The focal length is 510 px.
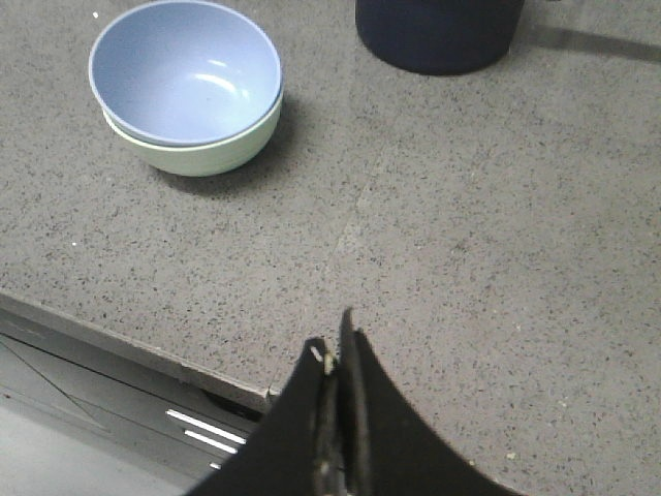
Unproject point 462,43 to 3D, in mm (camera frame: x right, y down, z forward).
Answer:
(119, -169, 450)

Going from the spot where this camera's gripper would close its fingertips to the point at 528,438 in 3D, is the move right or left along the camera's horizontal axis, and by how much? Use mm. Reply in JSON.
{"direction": "right", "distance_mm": 109}

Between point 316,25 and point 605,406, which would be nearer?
point 605,406

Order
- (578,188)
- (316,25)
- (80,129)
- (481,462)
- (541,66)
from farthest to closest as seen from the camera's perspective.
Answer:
(316,25) > (541,66) > (80,129) > (578,188) > (481,462)

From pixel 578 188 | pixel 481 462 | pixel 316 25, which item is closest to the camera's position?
pixel 481 462

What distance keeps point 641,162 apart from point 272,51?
0.305 m

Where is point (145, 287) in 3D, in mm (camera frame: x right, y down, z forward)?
(-123, 35, 345)

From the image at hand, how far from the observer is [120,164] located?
0.412 meters

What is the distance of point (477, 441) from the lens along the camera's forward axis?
0.286m

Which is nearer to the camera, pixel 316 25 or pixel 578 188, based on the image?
pixel 578 188

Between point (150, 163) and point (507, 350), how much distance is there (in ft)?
0.908

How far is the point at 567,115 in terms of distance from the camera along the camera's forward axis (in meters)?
0.444

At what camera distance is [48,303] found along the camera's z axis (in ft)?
1.109

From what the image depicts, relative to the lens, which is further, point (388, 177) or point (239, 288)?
point (388, 177)

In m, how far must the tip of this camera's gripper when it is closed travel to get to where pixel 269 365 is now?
0.205

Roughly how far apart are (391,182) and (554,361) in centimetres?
17.1

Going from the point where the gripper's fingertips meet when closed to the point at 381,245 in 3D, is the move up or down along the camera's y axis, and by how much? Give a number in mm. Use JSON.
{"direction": "up", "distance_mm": 25}

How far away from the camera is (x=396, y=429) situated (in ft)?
0.251

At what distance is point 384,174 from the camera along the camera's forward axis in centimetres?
40.5

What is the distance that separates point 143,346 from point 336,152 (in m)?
0.210

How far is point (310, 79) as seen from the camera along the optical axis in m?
0.476

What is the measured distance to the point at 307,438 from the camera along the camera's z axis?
2.92 inches

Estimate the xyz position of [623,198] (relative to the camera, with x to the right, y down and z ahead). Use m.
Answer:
(0.224, -0.028, 0.389)

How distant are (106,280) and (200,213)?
0.263 feet

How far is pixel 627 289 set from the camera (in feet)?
1.120

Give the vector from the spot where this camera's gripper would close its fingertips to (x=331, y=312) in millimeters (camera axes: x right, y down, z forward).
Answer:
(-1, 18, 217)

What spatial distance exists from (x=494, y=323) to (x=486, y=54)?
266mm
